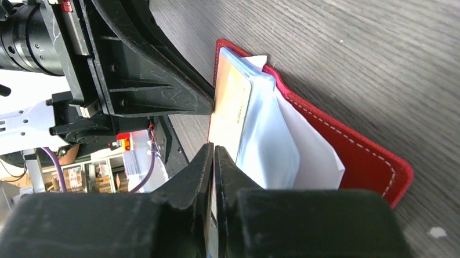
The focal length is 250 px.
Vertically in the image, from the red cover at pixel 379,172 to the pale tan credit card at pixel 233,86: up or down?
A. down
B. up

B

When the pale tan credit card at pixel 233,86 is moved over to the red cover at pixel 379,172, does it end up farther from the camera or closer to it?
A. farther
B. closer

B

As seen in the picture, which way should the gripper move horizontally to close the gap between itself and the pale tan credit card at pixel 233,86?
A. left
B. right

B

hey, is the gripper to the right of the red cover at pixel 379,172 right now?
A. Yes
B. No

B

